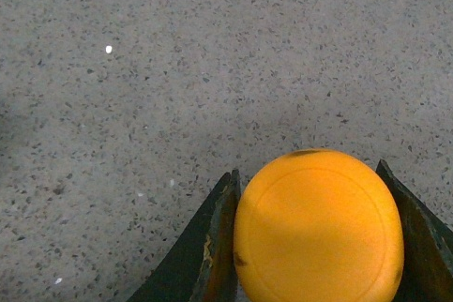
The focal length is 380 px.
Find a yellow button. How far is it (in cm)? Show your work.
Position in the image: (318, 233)
Edges: (234, 234), (401, 234)
Apparent size = 401 − 234 = 167 px
Actual size ≈ 3.4 cm
Depth = focal length × actual size ÷ apparent size = 380 × 3.4 ÷ 167 = 7.7 cm
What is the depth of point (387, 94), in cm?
21.3
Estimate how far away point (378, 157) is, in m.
0.195
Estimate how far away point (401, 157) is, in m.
0.196
